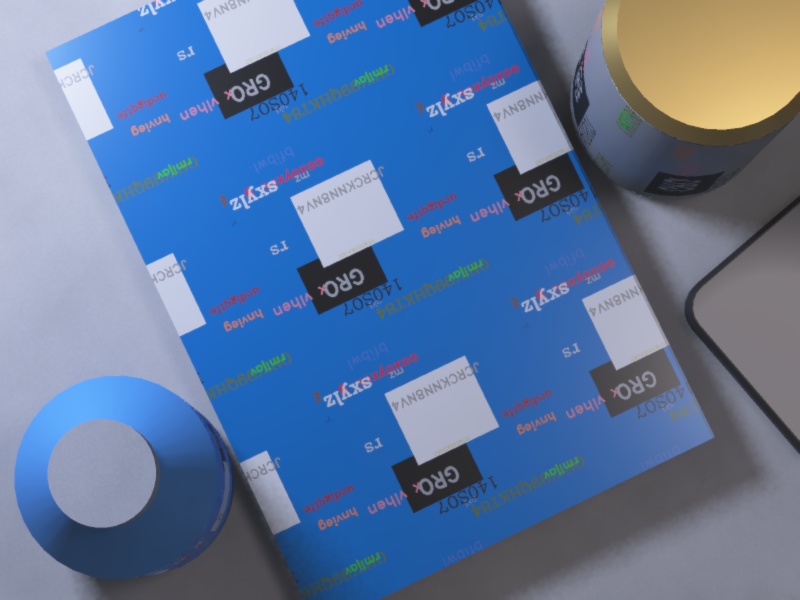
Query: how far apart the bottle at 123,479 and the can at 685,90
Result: 19.2 cm
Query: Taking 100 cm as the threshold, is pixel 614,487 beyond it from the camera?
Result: no
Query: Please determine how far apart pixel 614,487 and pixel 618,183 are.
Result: 10.0 cm
